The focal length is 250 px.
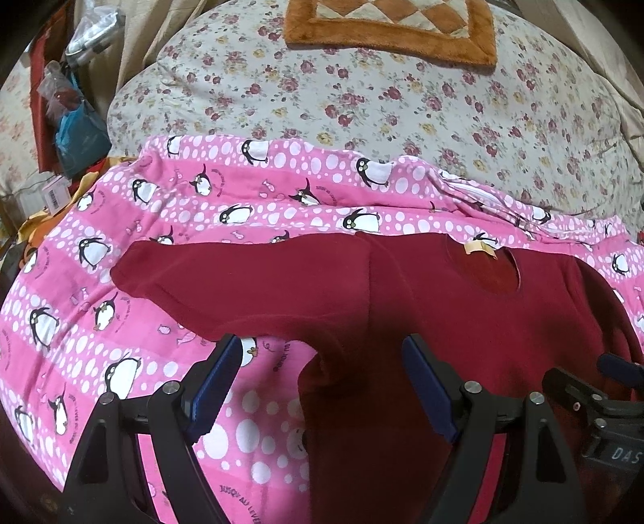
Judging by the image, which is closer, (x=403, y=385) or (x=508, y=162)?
(x=403, y=385)

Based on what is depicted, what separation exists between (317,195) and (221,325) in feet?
0.83

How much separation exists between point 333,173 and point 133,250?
0.31 metres

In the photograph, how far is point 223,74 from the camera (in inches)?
14.03

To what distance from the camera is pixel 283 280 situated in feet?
0.67

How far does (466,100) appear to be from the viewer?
314 mm

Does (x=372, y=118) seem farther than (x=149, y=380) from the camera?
Yes

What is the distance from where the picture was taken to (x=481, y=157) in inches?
12.52

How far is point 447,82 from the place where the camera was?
304 millimetres

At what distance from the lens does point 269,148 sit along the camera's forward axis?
347 mm

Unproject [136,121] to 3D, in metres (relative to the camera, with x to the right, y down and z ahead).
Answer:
(-0.464, -0.371, 0.403)

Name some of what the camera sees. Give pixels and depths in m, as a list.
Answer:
- cream rose-print quilt (362, 100): 0.333 m
- pink penguin-print cotton sheet (120, 241): 0.277 m

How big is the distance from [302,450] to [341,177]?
0.33m

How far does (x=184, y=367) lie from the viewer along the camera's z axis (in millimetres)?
163

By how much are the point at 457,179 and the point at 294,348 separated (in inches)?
12.82

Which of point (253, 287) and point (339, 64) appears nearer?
point (253, 287)

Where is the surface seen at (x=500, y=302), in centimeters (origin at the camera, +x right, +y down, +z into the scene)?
(18.1, 3.3, 20.1)

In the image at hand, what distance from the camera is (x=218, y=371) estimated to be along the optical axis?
0.08 meters
